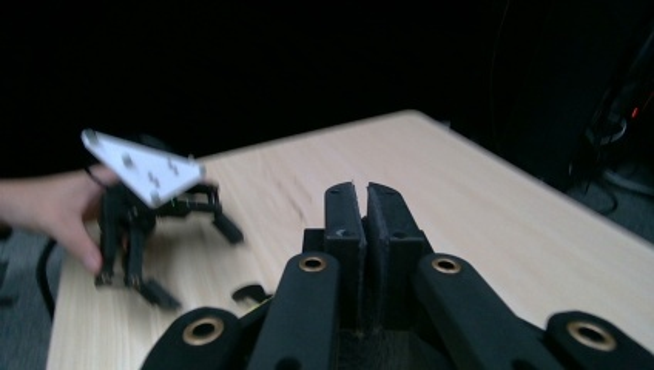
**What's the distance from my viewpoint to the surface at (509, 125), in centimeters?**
150.7

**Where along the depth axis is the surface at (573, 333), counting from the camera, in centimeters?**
5.4

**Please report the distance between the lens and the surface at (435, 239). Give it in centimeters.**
39.4

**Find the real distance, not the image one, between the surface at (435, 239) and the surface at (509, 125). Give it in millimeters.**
1359

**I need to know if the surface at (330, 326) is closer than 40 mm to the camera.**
No

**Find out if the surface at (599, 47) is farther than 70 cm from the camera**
Yes

